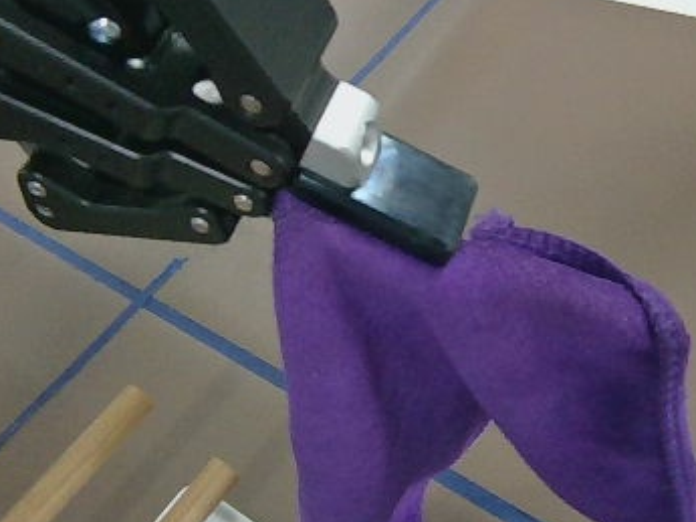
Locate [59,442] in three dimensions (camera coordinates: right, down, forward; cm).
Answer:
(-17.7, 11.1, 60.0)

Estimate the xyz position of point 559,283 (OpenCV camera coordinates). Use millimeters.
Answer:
(51, 5, 222)

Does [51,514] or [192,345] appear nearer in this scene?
[51,514]

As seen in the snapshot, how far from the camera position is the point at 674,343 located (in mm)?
225

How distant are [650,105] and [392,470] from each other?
17.11 inches

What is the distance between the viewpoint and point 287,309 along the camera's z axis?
245 mm

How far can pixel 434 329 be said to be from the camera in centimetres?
23.6

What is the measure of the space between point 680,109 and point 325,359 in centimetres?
45.8

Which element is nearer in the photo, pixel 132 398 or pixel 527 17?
pixel 132 398

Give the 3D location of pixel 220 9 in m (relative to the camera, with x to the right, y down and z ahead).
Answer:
(-0.024, -0.048, 0.177)

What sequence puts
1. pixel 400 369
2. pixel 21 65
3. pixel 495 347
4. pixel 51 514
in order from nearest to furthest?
pixel 21 65 → pixel 495 347 → pixel 400 369 → pixel 51 514

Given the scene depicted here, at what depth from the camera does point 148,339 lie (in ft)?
2.074

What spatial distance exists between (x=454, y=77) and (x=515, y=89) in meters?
0.053

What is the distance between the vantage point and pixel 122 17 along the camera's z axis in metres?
0.191

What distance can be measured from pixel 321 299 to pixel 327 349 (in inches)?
0.73

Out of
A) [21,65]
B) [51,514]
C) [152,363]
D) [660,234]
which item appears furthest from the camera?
[152,363]

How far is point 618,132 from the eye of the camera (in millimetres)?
629

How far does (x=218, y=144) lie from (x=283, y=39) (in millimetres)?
28

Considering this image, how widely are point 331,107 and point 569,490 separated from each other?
0.140 metres

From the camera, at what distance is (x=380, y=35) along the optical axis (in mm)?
776

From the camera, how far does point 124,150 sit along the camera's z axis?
21.2cm

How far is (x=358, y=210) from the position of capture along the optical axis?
0.216 meters
